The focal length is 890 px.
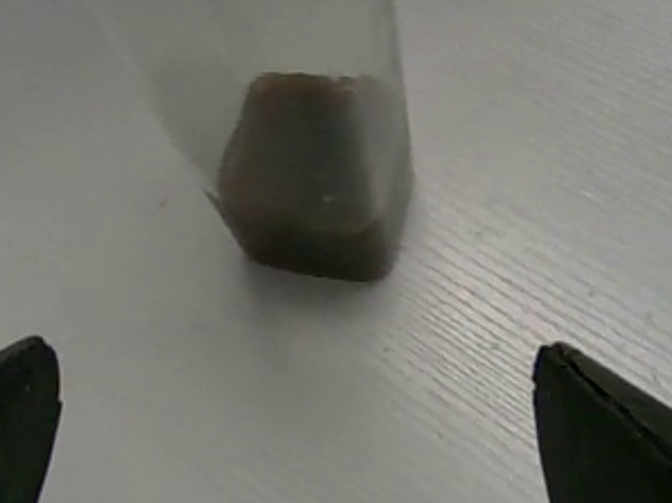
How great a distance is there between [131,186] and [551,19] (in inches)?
6.38

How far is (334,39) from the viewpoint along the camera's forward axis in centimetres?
18.2

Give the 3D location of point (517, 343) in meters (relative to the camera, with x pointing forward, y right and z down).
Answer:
(0.279, 0.057, 0.029)

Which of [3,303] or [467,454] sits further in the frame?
[3,303]

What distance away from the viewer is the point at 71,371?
294mm

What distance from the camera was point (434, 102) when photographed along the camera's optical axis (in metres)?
0.313

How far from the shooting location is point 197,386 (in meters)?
0.287

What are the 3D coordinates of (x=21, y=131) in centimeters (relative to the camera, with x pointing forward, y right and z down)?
(33.0, -11.8, -4.5)

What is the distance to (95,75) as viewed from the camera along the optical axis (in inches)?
13.18

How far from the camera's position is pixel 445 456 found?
0.269m

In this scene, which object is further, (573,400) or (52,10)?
(52,10)

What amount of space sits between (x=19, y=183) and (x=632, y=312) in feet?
0.717

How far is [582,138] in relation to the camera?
30.1cm

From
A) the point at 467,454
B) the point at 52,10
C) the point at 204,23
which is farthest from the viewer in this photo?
the point at 52,10

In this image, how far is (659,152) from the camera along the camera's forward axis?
0.296 metres

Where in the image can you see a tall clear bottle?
(298, 138)

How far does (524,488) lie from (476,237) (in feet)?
0.268

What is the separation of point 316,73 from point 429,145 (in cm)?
12.7
